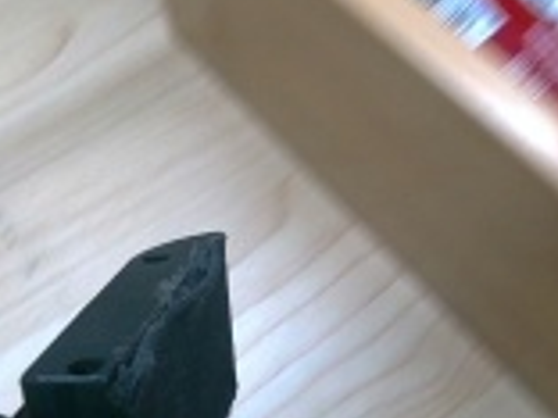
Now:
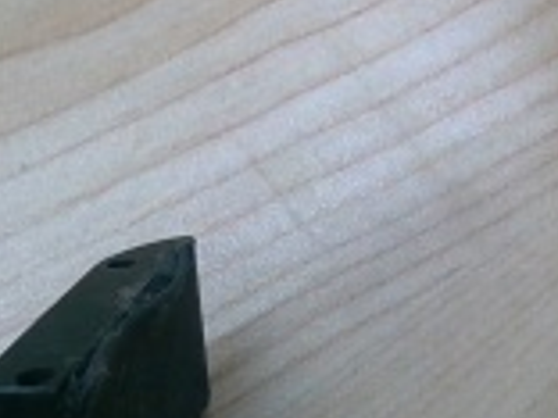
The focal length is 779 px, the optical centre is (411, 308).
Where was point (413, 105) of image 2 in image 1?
out of view
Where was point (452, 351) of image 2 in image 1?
out of view
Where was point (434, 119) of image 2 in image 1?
out of view
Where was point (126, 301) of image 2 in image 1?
on the gripper
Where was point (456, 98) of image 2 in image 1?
out of view
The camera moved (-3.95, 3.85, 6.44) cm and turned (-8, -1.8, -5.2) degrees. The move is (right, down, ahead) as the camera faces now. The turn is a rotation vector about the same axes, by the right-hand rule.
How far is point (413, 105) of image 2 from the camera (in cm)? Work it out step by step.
In image 1: out of view, so can't triangulate
Depth by eye ≈ 12.2 cm
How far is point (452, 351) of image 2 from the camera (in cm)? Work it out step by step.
In image 1: out of view, so can't triangulate
Depth by eye ≈ 10.8 cm
